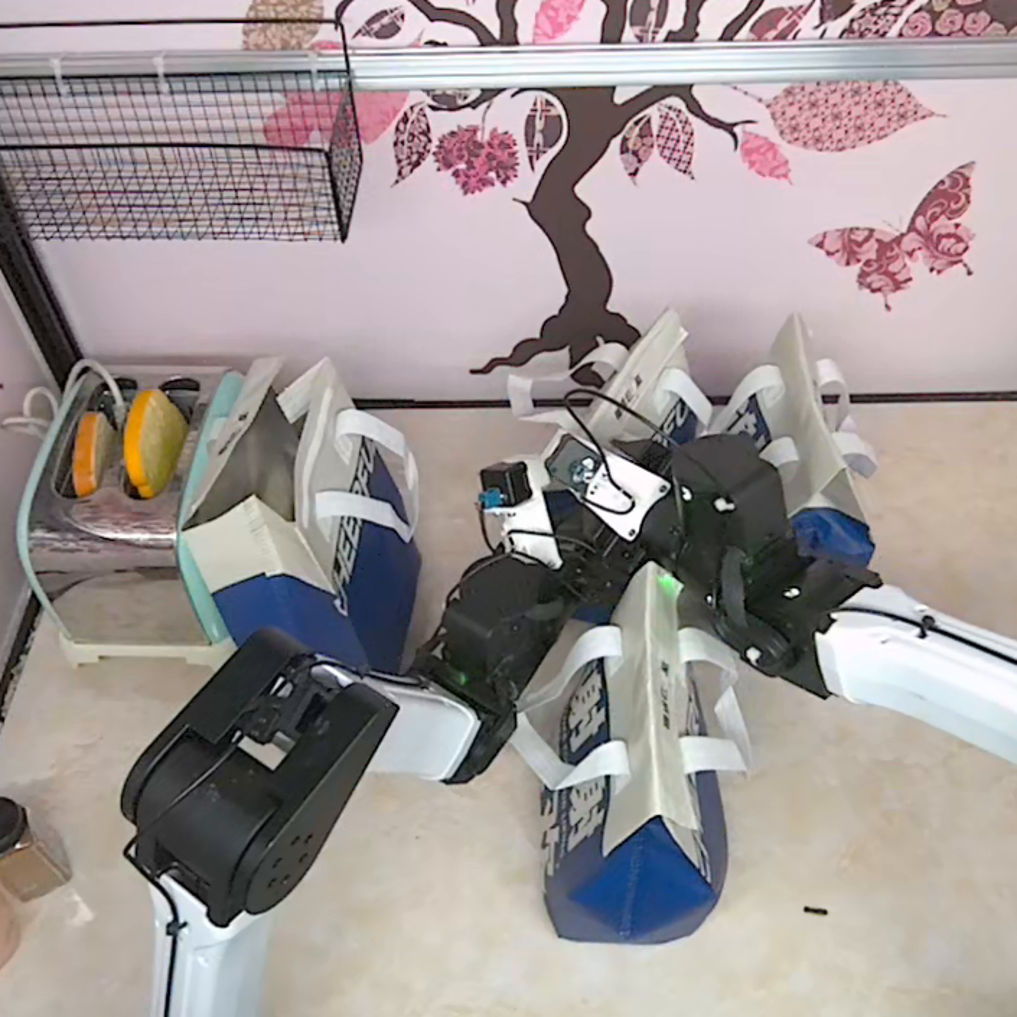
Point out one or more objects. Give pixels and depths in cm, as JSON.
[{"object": "orange bread slice", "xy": [94, 446], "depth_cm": 92.7}, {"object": "yellow bread slice", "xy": [155, 427], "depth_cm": 94.9}, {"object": "black wire basket", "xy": [54, 133], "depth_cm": 96.1}]
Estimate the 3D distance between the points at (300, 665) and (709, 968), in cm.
46.1
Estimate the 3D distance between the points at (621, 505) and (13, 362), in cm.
74.3
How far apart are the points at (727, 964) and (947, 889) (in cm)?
19.9
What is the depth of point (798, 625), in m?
0.637
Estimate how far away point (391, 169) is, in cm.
105.3
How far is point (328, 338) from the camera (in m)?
1.209
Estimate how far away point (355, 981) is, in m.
0.833
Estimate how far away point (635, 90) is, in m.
0.995
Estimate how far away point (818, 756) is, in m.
0.954
